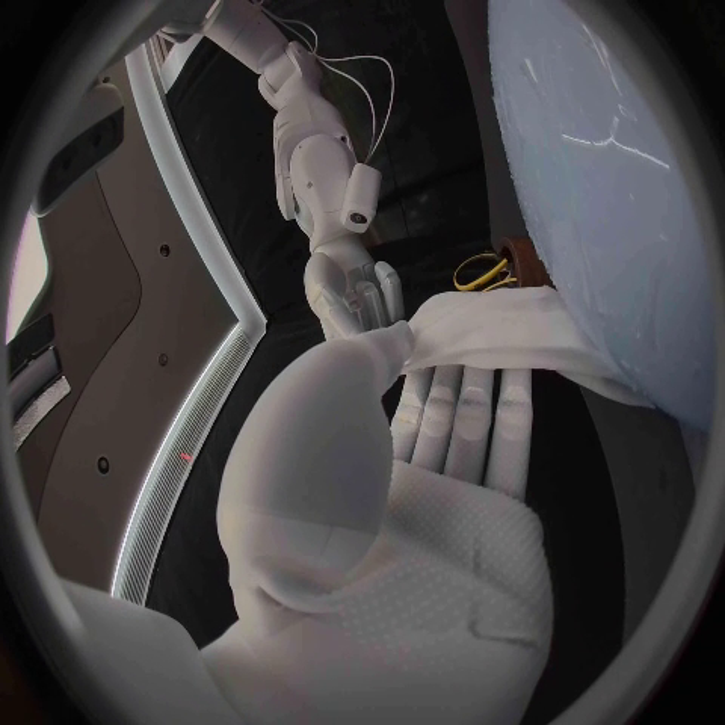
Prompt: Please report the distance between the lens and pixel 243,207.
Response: 105.8 centimeters

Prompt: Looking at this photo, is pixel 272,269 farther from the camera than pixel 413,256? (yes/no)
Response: Yes

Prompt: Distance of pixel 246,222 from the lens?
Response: 112.1 centimeters

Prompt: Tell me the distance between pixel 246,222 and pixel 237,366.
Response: 81.2 centimeters

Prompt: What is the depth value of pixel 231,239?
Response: 120.3 centimeters

